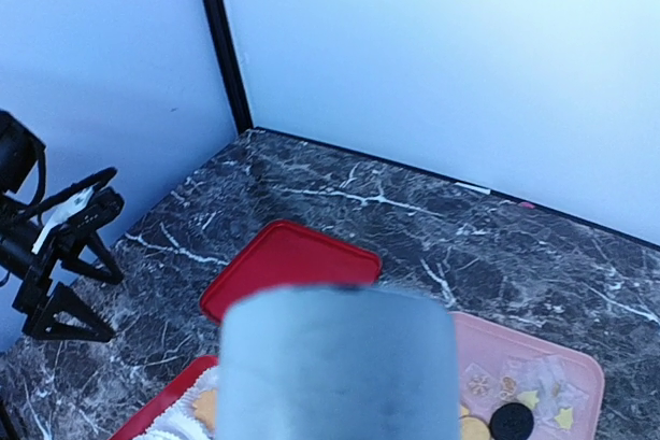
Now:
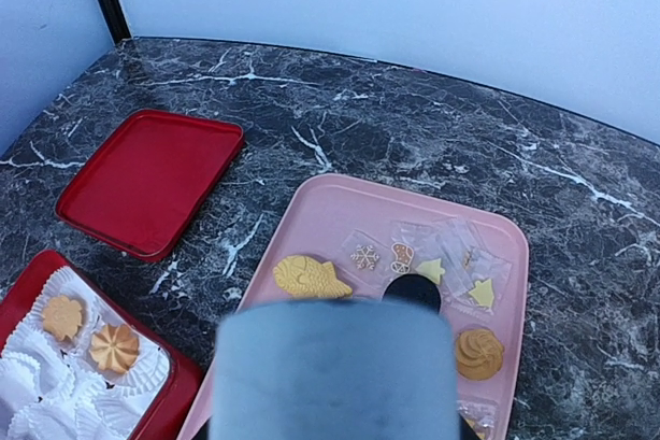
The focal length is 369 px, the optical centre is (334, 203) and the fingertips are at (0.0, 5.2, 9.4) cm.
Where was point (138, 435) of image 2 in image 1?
out of view
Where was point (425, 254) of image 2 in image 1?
[525, 386]
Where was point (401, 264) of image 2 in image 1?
[507, 393]
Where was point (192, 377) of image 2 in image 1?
out of view
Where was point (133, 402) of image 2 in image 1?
out of view
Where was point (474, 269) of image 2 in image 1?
[561, 399]
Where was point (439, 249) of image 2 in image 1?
[536, 381]
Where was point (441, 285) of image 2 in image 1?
[534, 411]
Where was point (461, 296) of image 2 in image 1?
[548, 420]
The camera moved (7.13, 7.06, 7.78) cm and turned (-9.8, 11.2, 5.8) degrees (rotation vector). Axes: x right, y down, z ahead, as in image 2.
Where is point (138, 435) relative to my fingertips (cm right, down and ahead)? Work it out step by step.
Match in image 1: out of view, so can't triangulate
Depth ~ 17.5 cm
Right of the camera ~ -12.2 cm
Down from the camera ~ 14.4 cm
From the fingertips = (right, down, depth) - fingertips = (-12.2, 14.4, 17.5) - (0.0, 5.2, 9.4) = (-12.2, 9.2, 8.1) cm
Is that point where the fingertips would close? no
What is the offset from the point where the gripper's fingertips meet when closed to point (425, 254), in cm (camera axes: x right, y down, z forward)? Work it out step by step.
Match in image 1: (525, 386)
Lens distortion: too large to triangulate
Depth ~ 30.2 cm
Right of the camera ~ 7.7 cm
Down from the camera ~ 4.3 cm
From the fingertips = (right, down, depth) - fingertips = (7.7, 4.3, 30.2) - (0.0, 5.2, 9.4) = (7.7, -0.9, 20.8) cm
Is that point where the fingertips would close? no
